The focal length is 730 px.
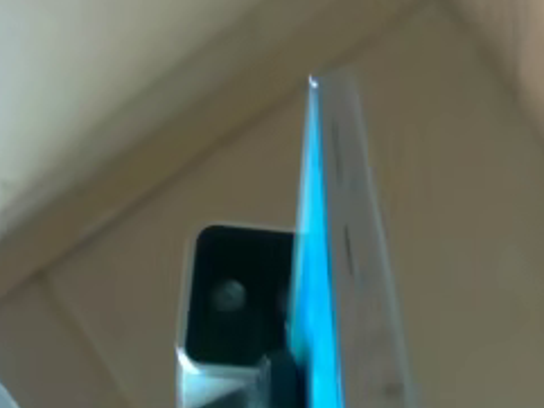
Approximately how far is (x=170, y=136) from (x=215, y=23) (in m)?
0.149

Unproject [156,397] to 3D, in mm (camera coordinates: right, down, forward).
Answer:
(-143, 244, 920)

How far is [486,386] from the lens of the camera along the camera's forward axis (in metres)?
0.763

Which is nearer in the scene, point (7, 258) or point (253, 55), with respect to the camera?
point (253, 55)

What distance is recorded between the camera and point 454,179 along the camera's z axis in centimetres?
82.3

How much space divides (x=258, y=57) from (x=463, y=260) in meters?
0.354

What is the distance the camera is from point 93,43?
32.13 inches

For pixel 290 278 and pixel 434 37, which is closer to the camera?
pixel 290 278

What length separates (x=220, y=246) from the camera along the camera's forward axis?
8.26 inches

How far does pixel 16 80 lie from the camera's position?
797 millimetres

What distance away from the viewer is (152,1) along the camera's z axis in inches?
31.76

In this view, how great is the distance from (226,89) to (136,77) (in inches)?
4.20

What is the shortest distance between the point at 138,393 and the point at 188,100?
0.374 m

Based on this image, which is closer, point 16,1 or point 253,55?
point 16,1

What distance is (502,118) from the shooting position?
32.09 inches

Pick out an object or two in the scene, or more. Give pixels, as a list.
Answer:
- phone (328, 355)

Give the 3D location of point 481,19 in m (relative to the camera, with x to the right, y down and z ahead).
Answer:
(0.206, -0.180, 0.716)

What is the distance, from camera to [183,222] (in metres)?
0.937
